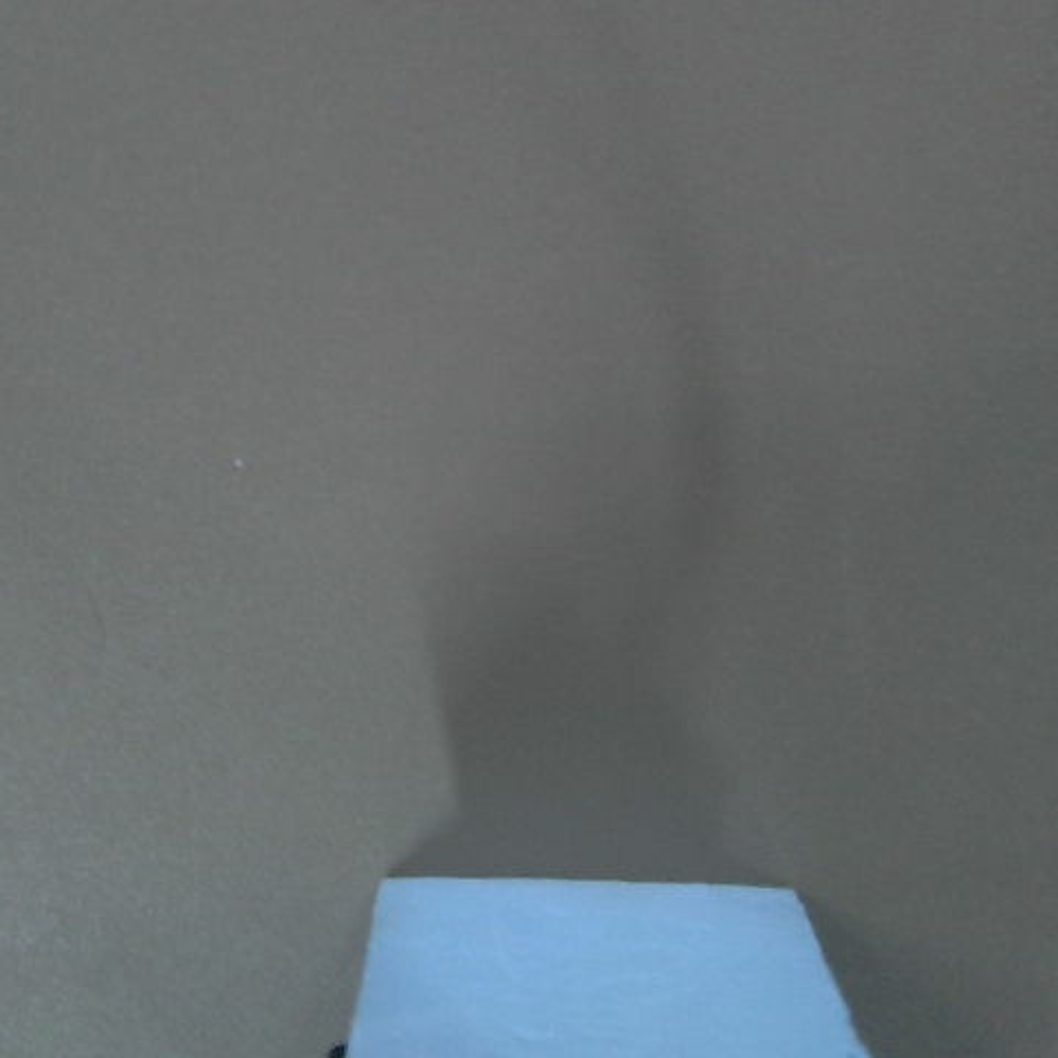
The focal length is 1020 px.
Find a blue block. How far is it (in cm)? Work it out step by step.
Pixel: (483, 968)
Opposite edges: (366, 967), (825, 967)
Size in pixels = 825 - 366 = 459 px
Actual size ≈ 6.0 cm
Depth = focal length × actual size / size in pixels = 1020 × 6.0 / 459 = 13.3 cm
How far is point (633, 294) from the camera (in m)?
0.14
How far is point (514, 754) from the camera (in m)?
0.15
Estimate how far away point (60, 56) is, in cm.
13.0
